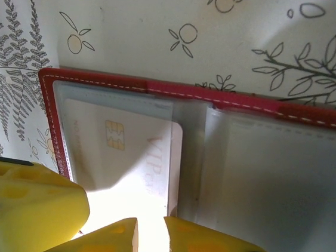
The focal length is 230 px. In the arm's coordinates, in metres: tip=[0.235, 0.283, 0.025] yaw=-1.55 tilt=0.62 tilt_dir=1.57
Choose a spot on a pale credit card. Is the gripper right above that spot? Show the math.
Pale credit card: at (129, 151)
Where the gripper would land: (158, 219)
Gap right in the picture ≈ -0.012 m
Gap up in the picture ≈ 0.029 m
Picture right, in the arm's axes = (cos(yaw), sin(yaw)) = (cos(-1.55), sin(-1.55)) = (0.021, -1.000)
Picture up, in the arm's axes = (-sin(yaw), cos(yaw)) = (1.000, 0.021)
Move = gap right * picture right + gap up * picture up = -0.012 * (0.021, -1.000) + 0.029 * (1.000, 0.021) = (0.029, 0.013) m
Goal = tip + move = (0.235, 0.283) + (0.029, 0.013) = (0.264, 0.296) m
Length of the move = sqrt(0.029^2 + 0.013^2) = 0.032 m
Lined up (within 0.02 m)? 0.032 >= 0.02, so no
